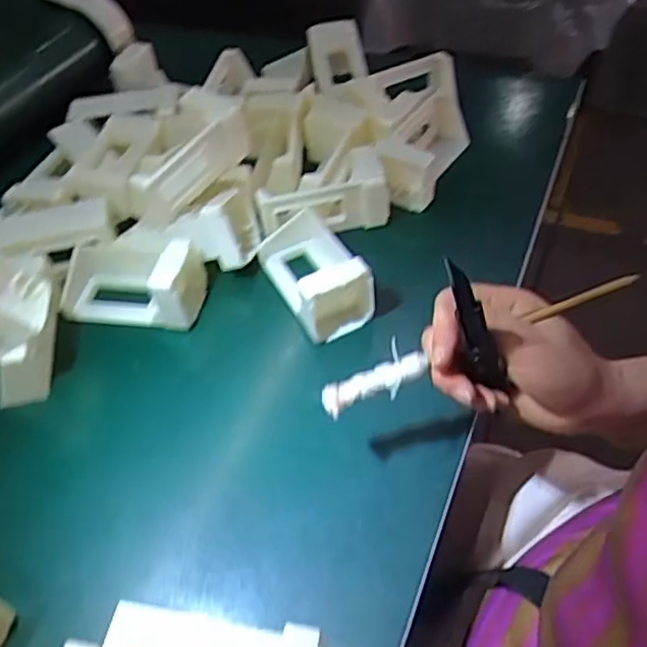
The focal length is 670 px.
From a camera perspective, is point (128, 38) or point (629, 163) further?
point (629, 163)

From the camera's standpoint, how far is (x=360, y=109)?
65.0cm

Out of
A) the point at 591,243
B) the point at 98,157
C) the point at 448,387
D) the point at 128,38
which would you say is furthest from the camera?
the point at 591,243

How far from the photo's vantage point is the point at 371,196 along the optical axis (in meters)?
0.568

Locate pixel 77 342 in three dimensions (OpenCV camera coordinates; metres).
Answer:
(-0.195, 0.015, 0.530)

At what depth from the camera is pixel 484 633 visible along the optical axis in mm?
422

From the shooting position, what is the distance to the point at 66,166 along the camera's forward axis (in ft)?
1.969

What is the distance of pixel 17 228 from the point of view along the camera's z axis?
1.827 ft

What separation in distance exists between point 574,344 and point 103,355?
1.137 ft

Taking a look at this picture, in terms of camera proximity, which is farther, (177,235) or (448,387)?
(177,235)

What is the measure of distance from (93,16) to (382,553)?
63.6 cm

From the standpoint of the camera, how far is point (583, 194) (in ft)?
5.596

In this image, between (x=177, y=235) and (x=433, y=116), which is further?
(x=433, y=116)

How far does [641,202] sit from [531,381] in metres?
1.577

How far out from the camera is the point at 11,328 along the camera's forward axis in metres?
0.446

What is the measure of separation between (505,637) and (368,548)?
0.095 m

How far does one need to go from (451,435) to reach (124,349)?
26.0 cm

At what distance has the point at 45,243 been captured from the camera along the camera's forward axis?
0.536 metres

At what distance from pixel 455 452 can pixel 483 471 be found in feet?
0.400

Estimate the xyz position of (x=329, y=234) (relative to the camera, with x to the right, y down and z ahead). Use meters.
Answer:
(0.005, -0.076, 0.580)

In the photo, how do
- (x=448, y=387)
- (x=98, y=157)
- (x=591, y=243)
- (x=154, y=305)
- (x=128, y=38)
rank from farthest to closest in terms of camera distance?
(x=591, y=243) → (x=128, y=38) → (x=98, y=157) → (x=154, y=305) → (x=448, y=387)

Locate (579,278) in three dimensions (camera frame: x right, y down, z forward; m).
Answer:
(0.640, -0.113, 1.702)

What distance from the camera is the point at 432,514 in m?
0.418
